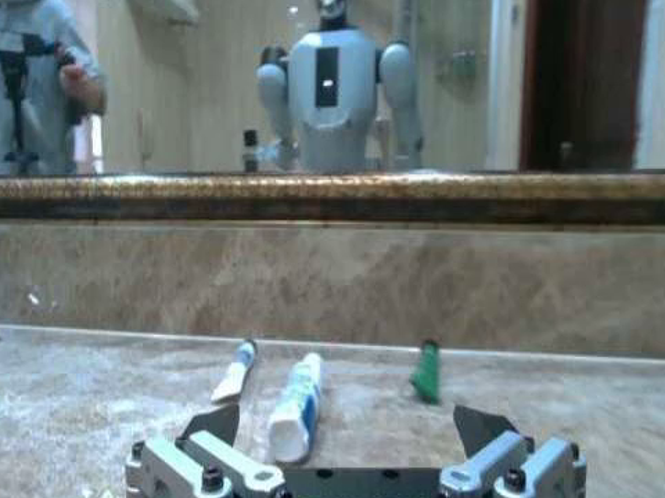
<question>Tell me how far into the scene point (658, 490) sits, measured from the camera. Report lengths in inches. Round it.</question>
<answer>14</answer>
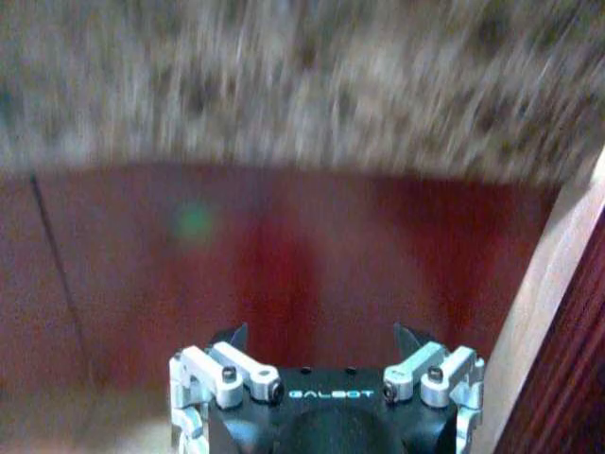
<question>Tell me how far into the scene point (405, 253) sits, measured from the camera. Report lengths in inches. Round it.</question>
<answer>20</answer>
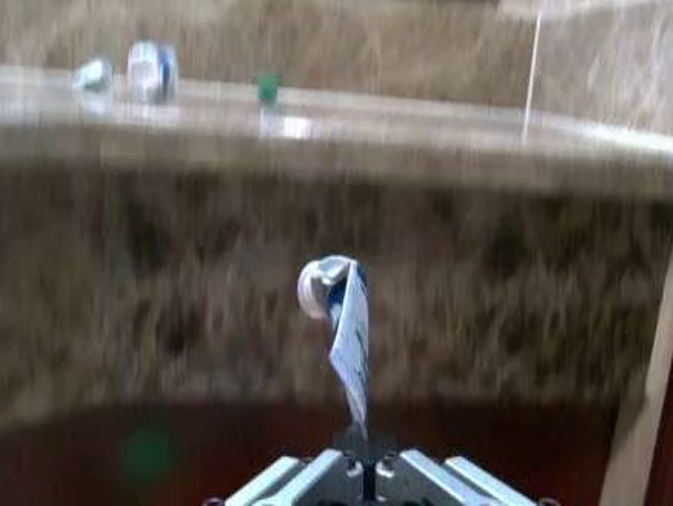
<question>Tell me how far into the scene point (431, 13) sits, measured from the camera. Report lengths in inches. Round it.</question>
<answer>32</answer>
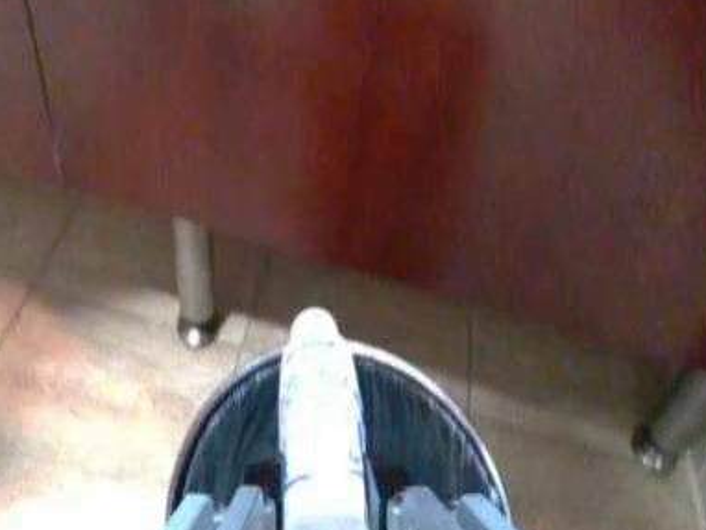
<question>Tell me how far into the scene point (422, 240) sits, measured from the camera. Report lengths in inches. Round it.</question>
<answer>23</answer>
